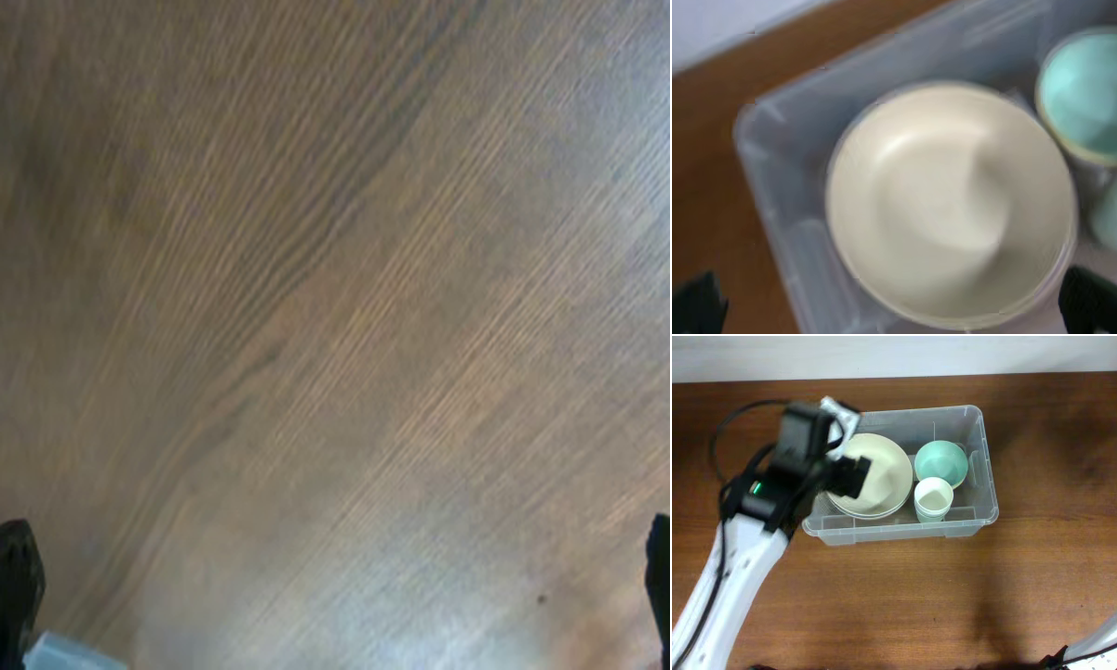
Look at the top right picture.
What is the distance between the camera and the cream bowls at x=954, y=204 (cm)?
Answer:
Looks like 34.0 centimeters.
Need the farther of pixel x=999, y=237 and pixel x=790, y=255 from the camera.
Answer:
The more distant is pixel x=999, y=237.
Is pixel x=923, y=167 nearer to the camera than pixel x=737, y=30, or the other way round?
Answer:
Pixel x=923, y=167, I think.
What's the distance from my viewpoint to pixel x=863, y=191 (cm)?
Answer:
It's about 33.2 centimeters away.
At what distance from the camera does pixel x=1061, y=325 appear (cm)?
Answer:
About 31.9 centimeters.
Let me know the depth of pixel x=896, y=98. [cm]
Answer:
The camera is 32.3 centimeters from pixel x=896, y=98.
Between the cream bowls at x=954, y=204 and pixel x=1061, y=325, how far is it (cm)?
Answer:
Roughly 14.2 centimeters in a straight line.
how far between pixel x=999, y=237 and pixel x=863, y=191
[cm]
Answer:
The distance is about 13.3 centimeters.
